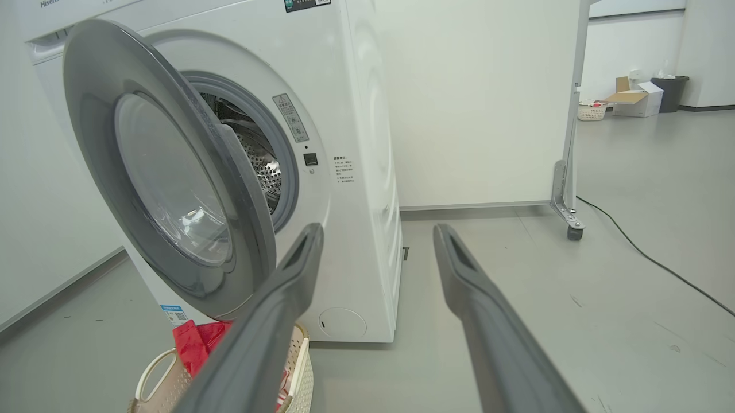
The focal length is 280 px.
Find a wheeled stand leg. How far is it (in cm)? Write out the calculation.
Position in the image: (557, 204)
Edge pixels: (554, 171), (575, 240)
Size in the image = √((575 - 554)² + (240 - 171)²) = 72 px
Real size ≈ 27.6 cm
Distance from the camera = focal length × real size / size in the image = 280 × 27.6 / 72 = 107.3 cm
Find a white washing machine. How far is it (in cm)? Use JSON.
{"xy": [279, 93], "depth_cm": 45.6}
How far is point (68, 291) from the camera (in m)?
1.297
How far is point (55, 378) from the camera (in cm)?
77.6
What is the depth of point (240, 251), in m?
0.377
